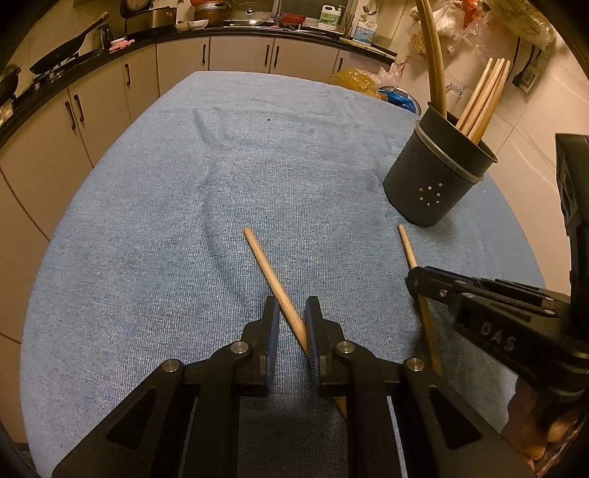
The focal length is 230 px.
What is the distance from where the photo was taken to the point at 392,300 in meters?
0.147

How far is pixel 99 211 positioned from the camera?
0.136 m

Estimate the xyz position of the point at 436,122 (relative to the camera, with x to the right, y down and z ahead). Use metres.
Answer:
(0.110, -0.094, 0.129)

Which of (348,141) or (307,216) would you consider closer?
(307,216)

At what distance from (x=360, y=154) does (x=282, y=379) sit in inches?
9.52

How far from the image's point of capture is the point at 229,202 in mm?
167

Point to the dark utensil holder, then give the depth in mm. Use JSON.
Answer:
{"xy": [434, 184], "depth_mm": 157}

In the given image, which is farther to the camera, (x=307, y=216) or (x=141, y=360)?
(x=307, y=216)

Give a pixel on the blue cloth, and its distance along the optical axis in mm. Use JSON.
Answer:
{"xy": [147, 257], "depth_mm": 128}

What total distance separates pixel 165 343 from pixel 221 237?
7.9 centimetres

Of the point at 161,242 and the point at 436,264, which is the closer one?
the point at 161,242

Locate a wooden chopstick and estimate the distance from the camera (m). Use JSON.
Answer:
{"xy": [274, 281], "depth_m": 0.135}

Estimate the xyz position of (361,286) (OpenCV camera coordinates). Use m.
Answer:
(0.047, 0.028, 0.149)

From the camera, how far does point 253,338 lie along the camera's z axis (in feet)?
0.278

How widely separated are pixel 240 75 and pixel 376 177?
13.92 inches

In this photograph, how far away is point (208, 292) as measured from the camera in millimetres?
126

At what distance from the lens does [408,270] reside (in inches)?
6.51

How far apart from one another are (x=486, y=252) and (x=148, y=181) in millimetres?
376

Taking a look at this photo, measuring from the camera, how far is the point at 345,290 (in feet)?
0.476

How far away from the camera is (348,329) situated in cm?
13.1
